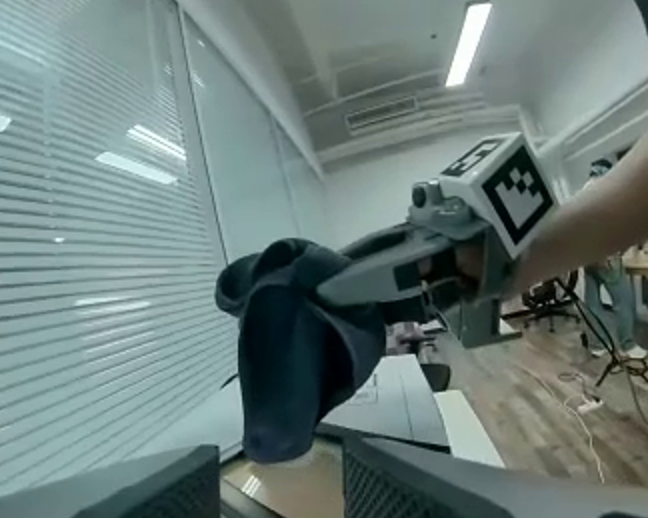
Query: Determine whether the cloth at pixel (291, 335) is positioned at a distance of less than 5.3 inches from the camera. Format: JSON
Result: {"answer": false}
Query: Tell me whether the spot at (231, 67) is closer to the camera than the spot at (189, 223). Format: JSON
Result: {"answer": false}
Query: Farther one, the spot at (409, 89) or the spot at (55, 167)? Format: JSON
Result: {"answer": "spot at (409, 89)"}
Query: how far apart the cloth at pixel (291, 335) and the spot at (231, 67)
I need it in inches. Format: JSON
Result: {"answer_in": 59.7}
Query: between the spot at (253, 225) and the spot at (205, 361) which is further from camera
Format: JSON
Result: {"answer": "spot at (253, 225)"}
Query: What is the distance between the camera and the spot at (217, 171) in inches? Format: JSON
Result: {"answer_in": 36.5}
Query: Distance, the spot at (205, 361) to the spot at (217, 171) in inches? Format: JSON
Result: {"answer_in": 23.8}
